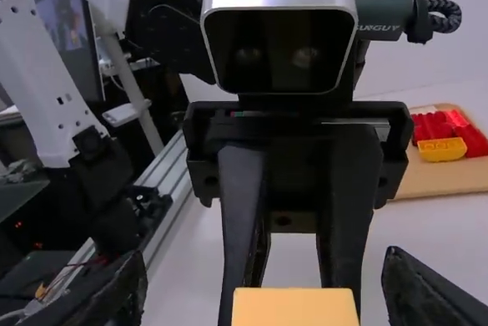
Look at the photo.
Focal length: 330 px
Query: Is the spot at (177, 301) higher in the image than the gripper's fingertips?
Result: No.
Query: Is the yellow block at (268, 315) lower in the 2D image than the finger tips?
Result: Yes.
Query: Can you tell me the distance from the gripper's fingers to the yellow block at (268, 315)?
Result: 1.5 cm.
